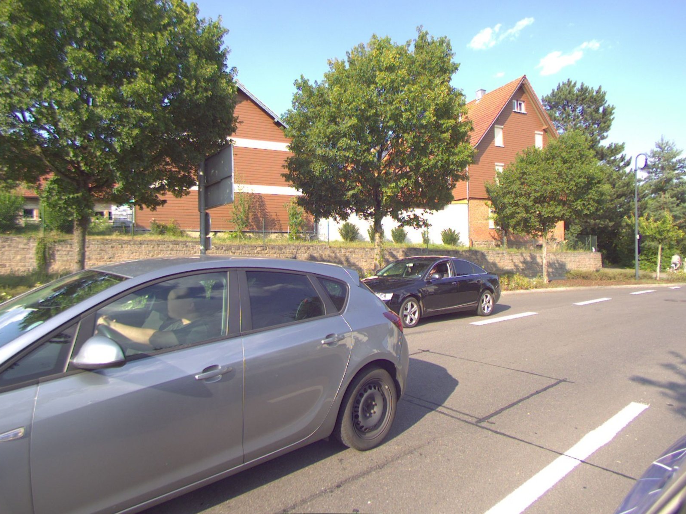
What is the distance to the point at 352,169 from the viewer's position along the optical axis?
14.5 meters

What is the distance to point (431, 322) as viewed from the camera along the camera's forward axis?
942 centimetres

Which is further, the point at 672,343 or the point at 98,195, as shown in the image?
the point at 98,195

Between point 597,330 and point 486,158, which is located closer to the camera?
point 597,330

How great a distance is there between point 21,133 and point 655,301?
18.2 m

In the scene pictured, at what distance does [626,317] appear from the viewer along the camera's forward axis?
10461 mm

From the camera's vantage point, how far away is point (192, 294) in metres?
2.73

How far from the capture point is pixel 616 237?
155 feet

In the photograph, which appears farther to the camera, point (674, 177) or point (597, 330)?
point (674, 177)

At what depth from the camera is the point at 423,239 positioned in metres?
29.5

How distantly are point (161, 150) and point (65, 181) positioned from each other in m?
2.47

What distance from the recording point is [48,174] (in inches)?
414

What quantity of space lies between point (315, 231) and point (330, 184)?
1228 centimetres

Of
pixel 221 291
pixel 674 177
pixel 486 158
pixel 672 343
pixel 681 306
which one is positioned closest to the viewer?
pixel 221 291

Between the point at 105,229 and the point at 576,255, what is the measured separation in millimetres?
30463

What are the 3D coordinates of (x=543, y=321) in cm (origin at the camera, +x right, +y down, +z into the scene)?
(447, 137, 972)

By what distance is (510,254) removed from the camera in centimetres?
2841

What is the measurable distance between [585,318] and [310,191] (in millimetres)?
8981

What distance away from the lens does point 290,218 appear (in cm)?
2449

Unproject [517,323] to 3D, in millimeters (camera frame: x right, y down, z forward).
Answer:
(3795, 1386, 9498)

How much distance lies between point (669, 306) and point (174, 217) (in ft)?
69.5

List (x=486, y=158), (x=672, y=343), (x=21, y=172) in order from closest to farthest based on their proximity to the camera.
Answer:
1. (x=672, y=343)
2. (x=21, y=172)
3. (x=486, y=158)

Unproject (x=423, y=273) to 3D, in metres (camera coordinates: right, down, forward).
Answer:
(1.77, 0.36, 9.56)
